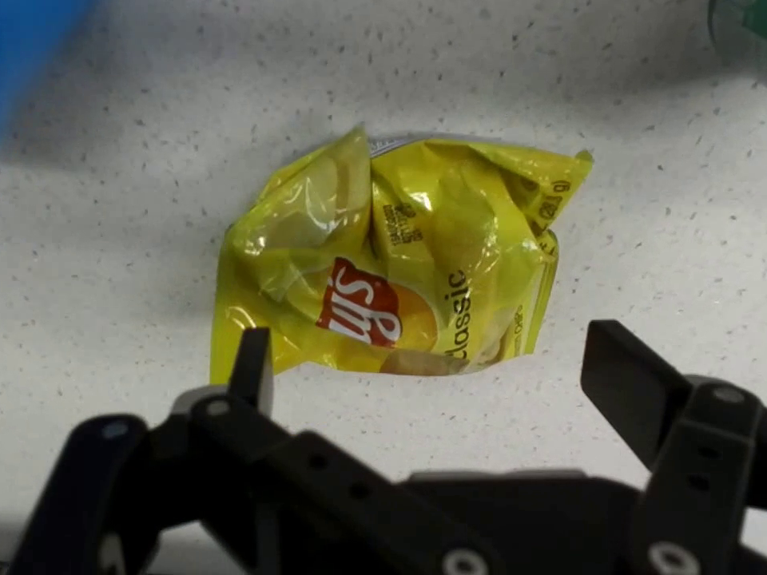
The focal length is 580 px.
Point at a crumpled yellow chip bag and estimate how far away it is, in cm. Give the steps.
Position in the image: (394, 264)
Endpoints: (387, 373), (413, 139)
Size in the image = √((413 - 387)² + (373 - 139)²) = 235 px
Real size ≈ 9.5 cm
Distance from the camera = focal length · real size / size in the image = 580 · 9.5 / 235 = 23.4 cm
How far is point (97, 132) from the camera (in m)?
0.23
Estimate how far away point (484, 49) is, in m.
0.21
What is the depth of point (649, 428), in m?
0.13
